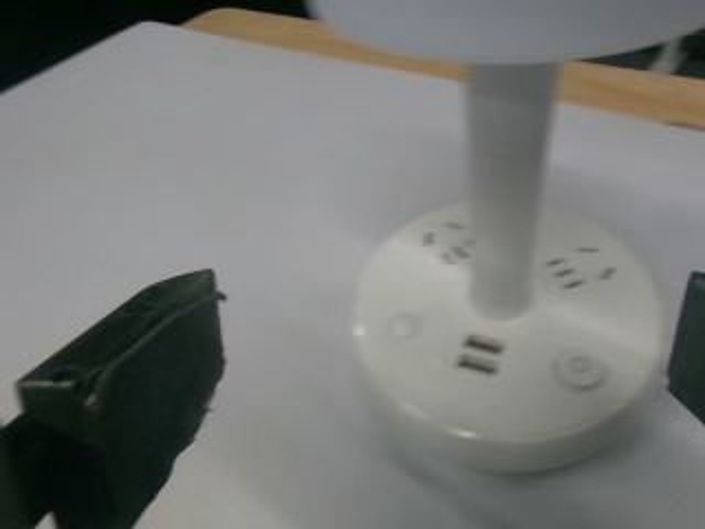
Between point (100, 294) and point (269, 135), which is at greater depth?

point (269, 135)

Does point (514, 355) appear closer to the camera than the stem in this picture? (yes/no)

no

